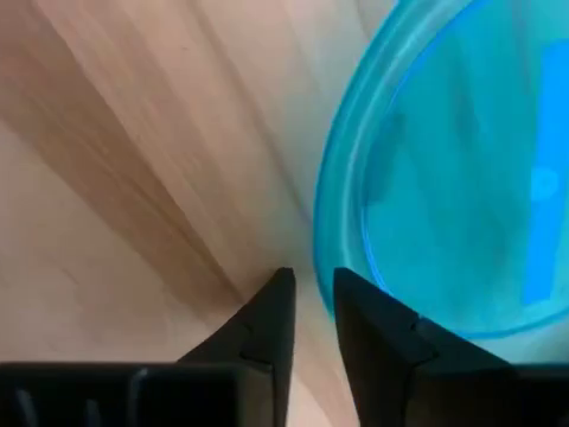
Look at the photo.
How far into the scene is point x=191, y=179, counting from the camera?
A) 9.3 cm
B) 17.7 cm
A
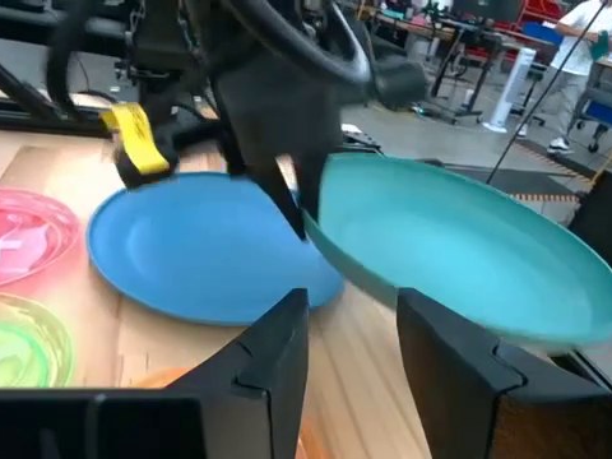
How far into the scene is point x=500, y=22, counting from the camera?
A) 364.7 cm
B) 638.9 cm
A
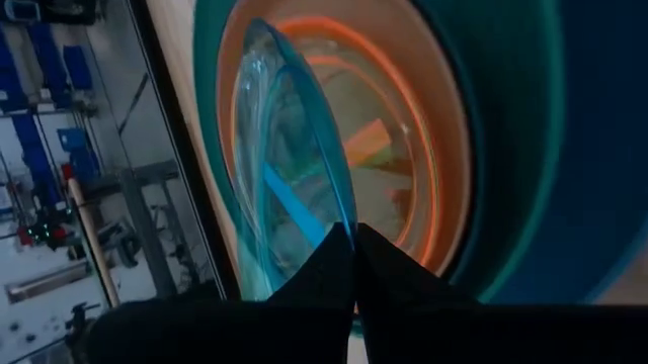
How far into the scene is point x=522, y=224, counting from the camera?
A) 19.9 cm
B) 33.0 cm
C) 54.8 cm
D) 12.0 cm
D
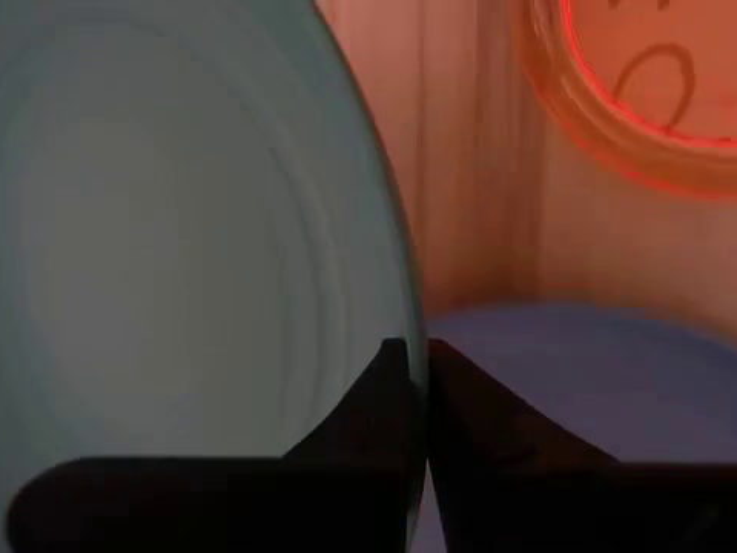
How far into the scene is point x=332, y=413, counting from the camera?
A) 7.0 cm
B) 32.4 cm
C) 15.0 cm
A
